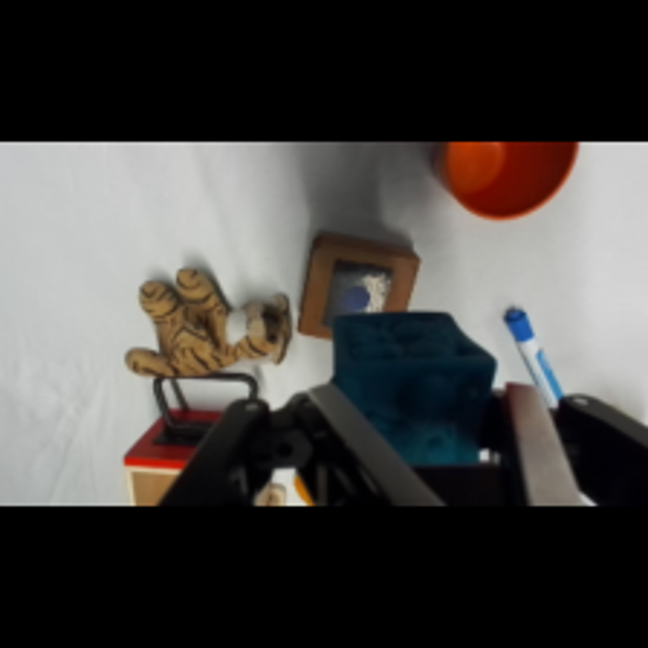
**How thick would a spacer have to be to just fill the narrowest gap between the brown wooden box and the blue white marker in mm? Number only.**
99

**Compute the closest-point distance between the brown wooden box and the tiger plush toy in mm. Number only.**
8

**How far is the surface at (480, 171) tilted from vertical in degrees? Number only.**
84

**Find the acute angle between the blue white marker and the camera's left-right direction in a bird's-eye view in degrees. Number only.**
57

